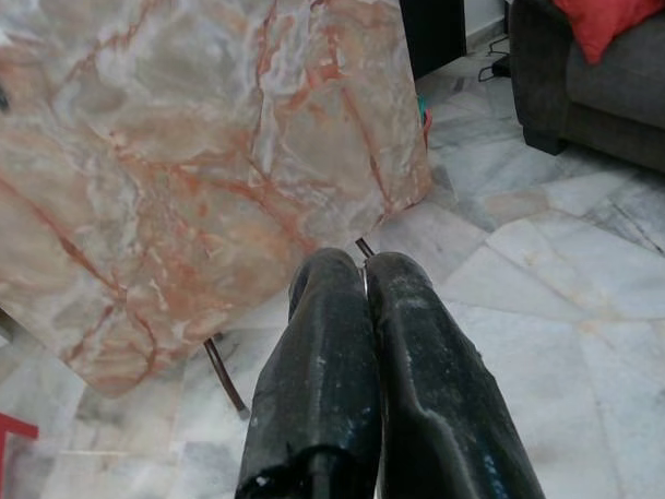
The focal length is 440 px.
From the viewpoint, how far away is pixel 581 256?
3.462ft

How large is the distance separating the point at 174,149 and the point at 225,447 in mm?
652

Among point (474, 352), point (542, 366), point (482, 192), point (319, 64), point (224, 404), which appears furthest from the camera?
point (482, 192)

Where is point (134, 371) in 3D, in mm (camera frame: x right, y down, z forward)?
(-385, 238, 853)

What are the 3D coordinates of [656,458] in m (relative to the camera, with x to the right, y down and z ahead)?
(0.543, 0.349, 0.750)

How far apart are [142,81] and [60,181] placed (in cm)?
19.5

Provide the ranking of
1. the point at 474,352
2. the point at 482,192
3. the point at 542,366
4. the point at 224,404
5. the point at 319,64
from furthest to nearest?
the point at 482,192 > the point at 224,404 > the point at 542,366 > the point at 319,64 > the point at 474,352

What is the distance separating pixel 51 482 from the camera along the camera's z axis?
102.7 cm

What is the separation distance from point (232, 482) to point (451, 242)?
0.785 m

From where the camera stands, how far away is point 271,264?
90.5cm

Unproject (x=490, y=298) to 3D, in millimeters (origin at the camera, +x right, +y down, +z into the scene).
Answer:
(374, 116, 1049)

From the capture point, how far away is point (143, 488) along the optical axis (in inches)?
37.58

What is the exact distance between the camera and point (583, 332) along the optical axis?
3.043ft

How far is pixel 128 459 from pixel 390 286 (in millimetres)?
1159

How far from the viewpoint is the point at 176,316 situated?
33.29 inches

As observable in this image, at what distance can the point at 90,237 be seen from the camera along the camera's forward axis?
2.324ft

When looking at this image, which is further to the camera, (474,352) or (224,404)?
(224,404)

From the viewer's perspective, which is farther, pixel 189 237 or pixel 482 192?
pixel 482 192

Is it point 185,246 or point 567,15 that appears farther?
point 567,15

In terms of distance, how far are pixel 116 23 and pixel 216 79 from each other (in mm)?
156

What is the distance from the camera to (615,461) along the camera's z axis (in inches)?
29.96

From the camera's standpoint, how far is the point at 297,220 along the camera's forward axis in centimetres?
89.1

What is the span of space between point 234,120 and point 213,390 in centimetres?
67.3
